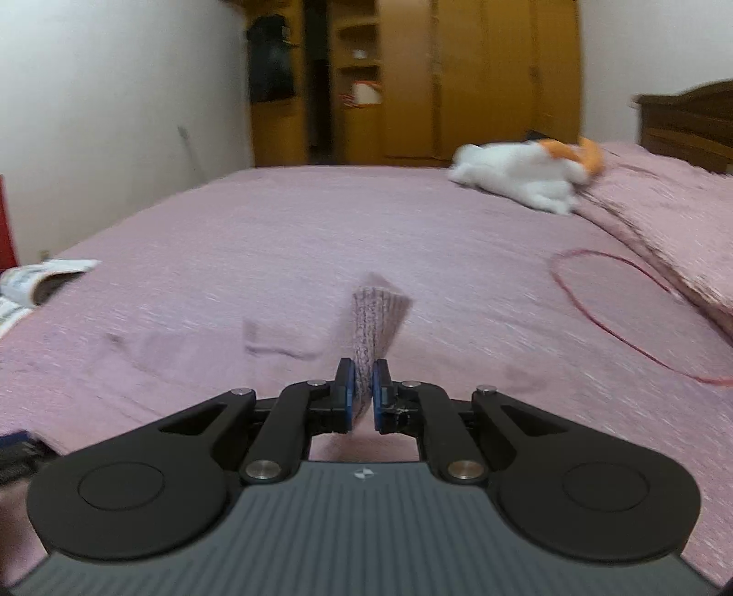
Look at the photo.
depth at the spot at (486, 223):
0.69 metres.
closer to camera (the bedspread near (321, 239) vs the spot at (221, 283)):
The spot at (221, 283).
camera-to-spot at (330, 138) distance:
2.96 metres.
